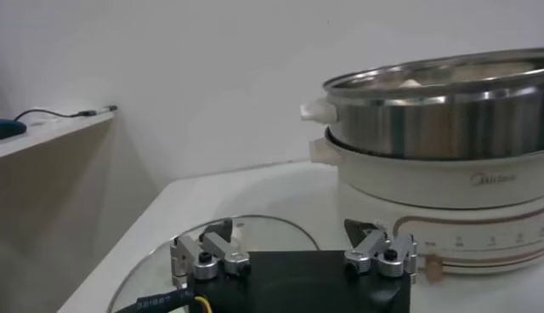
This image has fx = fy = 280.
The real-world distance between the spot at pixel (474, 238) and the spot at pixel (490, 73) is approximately 0.283 meters.
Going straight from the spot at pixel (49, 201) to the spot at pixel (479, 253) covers 0.978 meters.
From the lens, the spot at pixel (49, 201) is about 0.776 meters away.
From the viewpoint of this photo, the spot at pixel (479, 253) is 0.292 meters away.
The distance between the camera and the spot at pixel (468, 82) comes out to 0.239 meters.
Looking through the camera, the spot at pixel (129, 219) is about 0.796 meters away.
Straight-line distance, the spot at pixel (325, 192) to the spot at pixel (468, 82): 0.351 meters.
